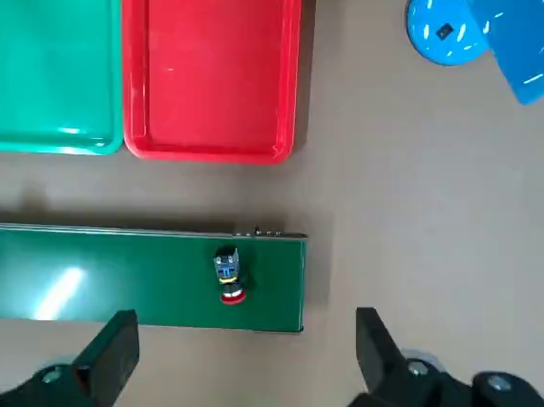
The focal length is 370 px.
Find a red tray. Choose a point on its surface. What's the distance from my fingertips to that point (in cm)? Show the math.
Where the fingertips would meet: at (250, 310), depth ≈ 15.6 cm
Red tray: at (213, 16), depth ≈ 56.7 cm
Ahead = object depth − fingertip depth = 56.7 − 15.6 = 41.1 cm
Right of the fingertips ≈ -7.9 cm
Down from the fingertips ≈ -30.8 cm
Total distance = √(ahead² + right² + down²) = √(41.1² + (-7.9)² + (-30.8)²) = 52.0 cm
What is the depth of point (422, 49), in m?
0.56
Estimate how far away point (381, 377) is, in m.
0.10
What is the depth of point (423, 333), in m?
0.65
